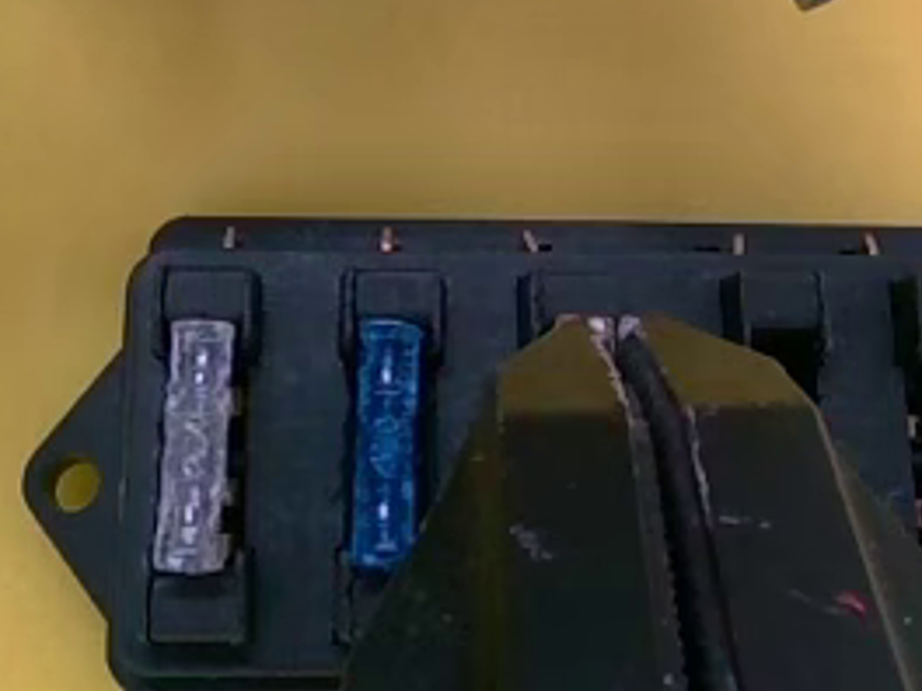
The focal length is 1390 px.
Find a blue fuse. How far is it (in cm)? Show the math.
Position in the image: (392, 343)
Edges: (382, 571), (392, 320)
Span in the image = √((392 − 382)² + (571 − 320)²) = 251 px
Real span ≈ 2.0 cm
Distance from the camera = focal length × real span ÷ span in the image = 1390 × 2.0 ÷ 251 = 11.1 cm
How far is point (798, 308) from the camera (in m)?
0.121
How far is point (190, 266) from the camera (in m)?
0.116
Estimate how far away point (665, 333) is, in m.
0.102
